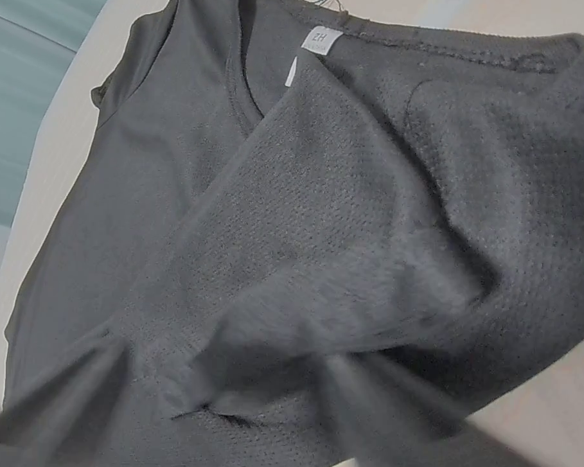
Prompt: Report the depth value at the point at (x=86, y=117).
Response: 0.437 m

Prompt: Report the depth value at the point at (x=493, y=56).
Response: 0.085 m

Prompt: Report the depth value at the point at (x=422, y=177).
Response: 0.087 m

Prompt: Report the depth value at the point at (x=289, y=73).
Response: 0.144 m

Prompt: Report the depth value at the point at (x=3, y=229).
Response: 1.947 m

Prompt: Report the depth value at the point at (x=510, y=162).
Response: 0.075 m

